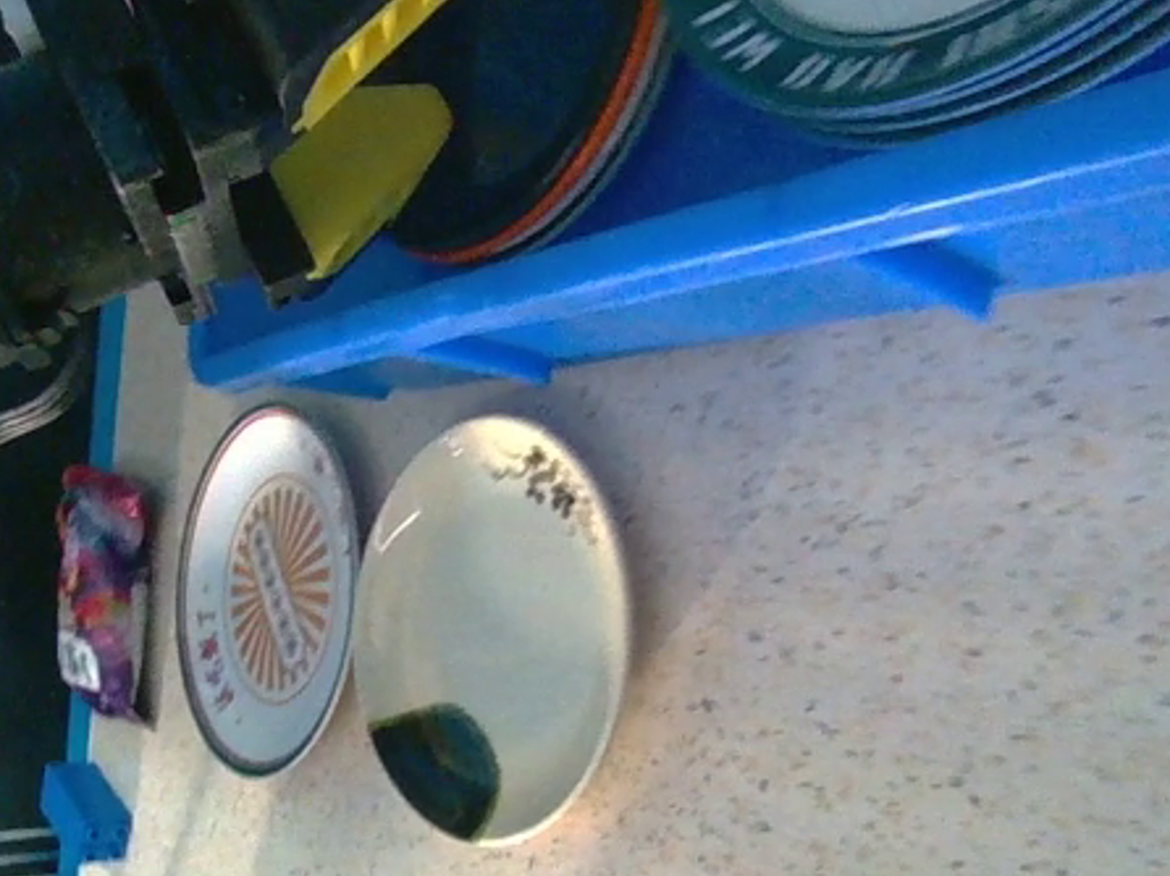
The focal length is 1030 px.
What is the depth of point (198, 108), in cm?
20.3
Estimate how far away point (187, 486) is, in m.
0.61
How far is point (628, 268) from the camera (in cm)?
20.8
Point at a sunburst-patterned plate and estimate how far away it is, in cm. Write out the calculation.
Position in the image: (266, 578)
Edges: (248, 775), (285, 407)
Apparent size = √((285 - 248)² + (775 - 407)²) = 370 px
True size ≈ 17.6 cm
Depth = focal length × true size / apparent size = 1030 × 17.6 / 370 = 49.0 cm
